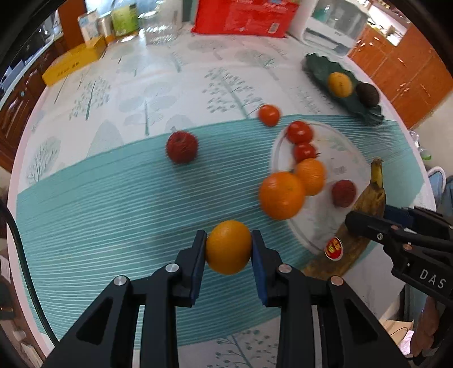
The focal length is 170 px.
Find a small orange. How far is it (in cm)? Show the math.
Location: (282, 192)
Edges: (265, 178), (298, 212)
Apparent size = √((298 - 265)² + (212 - 178)²) = 47 px
Actual size ≈ 4.3 cm
Depth = focal length × actual size / apparent size = 170 × 4.3 / 47 = 15.6 cm
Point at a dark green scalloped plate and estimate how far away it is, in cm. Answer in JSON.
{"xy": [320, 66], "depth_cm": 29.6}
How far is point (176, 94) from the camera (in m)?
0.211
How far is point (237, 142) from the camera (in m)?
0.196
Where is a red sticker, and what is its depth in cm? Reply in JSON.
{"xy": [334, 249], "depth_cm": 12.6}
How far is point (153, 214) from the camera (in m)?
0.158
